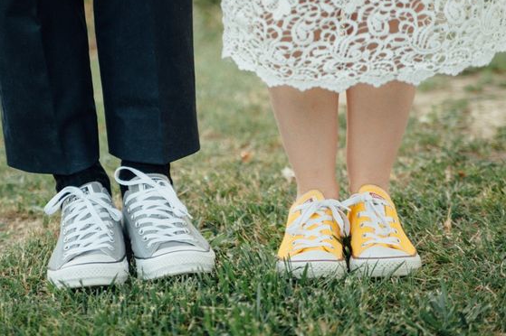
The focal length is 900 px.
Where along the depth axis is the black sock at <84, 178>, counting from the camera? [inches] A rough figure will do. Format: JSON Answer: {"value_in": 48}
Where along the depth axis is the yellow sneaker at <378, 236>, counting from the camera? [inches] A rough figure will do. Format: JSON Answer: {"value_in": 45}
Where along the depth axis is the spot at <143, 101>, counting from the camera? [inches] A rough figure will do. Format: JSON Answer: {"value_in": 46}
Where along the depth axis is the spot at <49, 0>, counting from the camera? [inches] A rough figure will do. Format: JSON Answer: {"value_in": 45}
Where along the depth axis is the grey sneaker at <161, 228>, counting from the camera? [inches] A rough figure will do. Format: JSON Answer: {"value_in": 46}
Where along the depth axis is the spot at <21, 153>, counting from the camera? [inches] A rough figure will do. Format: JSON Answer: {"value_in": 47}
